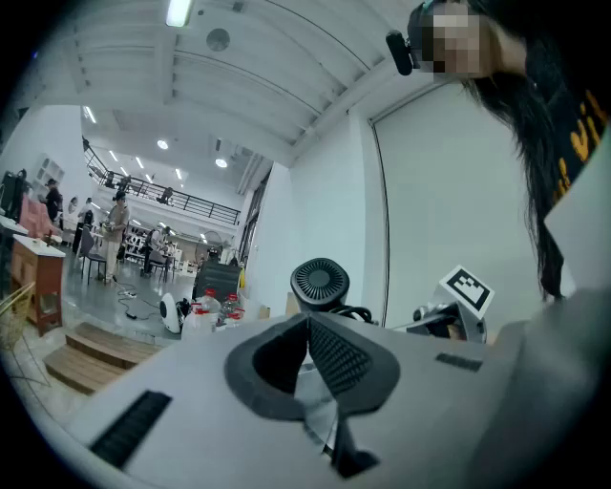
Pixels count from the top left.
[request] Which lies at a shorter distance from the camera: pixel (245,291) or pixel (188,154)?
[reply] pixel (245,291)
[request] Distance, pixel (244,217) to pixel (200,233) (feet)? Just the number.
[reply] 6.5
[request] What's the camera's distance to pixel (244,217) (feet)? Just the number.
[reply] 17.6
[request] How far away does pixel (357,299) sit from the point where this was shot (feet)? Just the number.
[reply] 2.0
